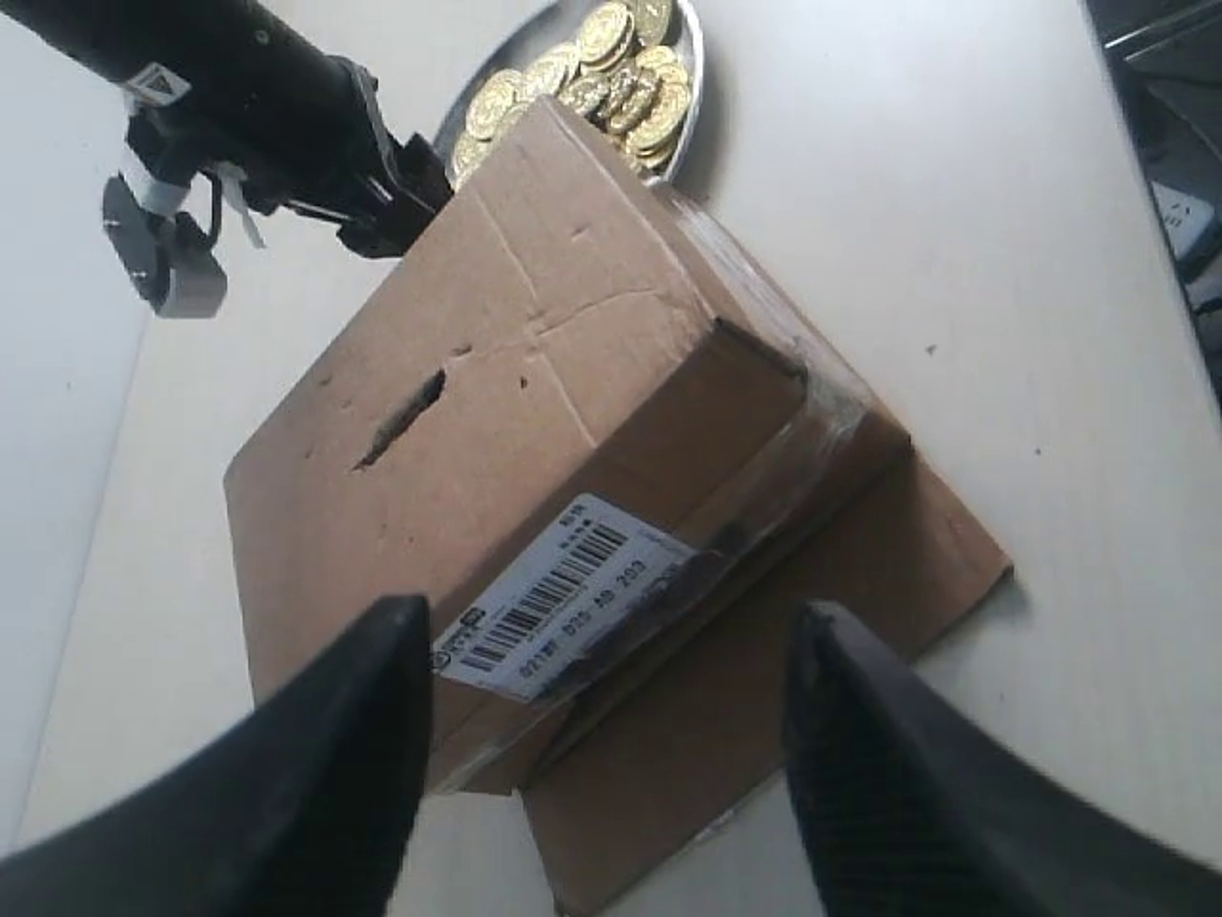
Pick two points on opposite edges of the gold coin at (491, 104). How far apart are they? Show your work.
Actual span ≈ 4.2 cm
Edge pixels: (471, 135), (513, 71)
Span in pixels = √((513 - 471)² + (135 - 71)²) = 77 px
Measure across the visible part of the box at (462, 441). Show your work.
Actual span ≈ 15.5 cm
Edge pixels: (346, 329), (660, 631)
Span in pixels = √((660 - 346)² + (631 - 329)²) = 436 px
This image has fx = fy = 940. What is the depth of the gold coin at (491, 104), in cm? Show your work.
Distance = focal length × actual span / span in pixels = 940 × 4.2 / 77 = 51.3 cm
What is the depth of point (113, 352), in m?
0.76
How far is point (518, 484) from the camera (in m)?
0.26
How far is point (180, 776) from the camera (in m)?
0.08
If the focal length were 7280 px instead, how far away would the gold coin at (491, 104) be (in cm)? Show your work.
Distance = focal length × actual span / span in pixels = 7280 × 4.2 / 77 = 397.1 cm
